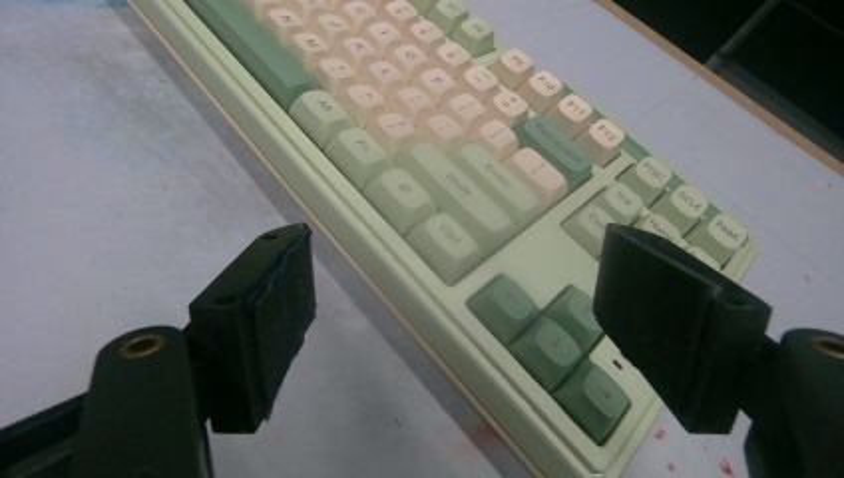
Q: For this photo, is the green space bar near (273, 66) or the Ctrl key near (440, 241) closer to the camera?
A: the Ctrl key
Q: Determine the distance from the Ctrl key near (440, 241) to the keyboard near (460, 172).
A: around 0.035 m
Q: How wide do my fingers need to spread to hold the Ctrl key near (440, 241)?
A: around 0.022 m
